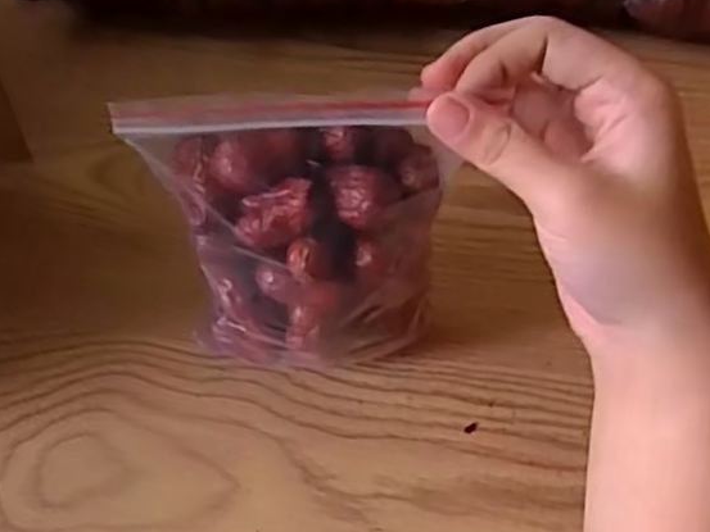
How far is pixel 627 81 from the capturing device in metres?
0.270

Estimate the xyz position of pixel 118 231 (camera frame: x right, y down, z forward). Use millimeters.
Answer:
(-139, -20, 432)

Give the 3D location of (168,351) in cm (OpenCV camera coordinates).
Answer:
(-9.9, 4.6, 39.1)

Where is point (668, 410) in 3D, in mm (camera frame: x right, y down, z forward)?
(104, 49, 271)

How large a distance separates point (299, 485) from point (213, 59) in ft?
1.065

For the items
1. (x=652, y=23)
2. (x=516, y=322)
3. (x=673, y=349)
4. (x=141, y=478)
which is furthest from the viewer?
(x=652, y=23)

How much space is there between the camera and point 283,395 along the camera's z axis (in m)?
0.379

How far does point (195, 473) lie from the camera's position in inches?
13.89

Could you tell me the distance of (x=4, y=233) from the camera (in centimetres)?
41.5

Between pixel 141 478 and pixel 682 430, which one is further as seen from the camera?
pixel 141 478

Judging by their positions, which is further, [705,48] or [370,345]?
[705,48]

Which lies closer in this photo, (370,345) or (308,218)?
(308,218)

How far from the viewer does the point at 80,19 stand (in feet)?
1.710

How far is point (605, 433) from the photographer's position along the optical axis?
29.4 cm

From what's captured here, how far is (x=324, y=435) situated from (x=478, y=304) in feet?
0.377

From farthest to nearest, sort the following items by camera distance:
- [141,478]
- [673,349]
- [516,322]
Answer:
1. [516,322]
2. [141,478]
3. [673,349]

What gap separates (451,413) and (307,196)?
0.523 feet

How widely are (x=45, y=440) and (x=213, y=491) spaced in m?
0.087

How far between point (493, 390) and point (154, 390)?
0.170 meters

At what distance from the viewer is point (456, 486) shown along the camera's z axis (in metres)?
0.364

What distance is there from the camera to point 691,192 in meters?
0.267

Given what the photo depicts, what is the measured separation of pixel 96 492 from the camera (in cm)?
34.6

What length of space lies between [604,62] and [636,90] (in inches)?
0.57
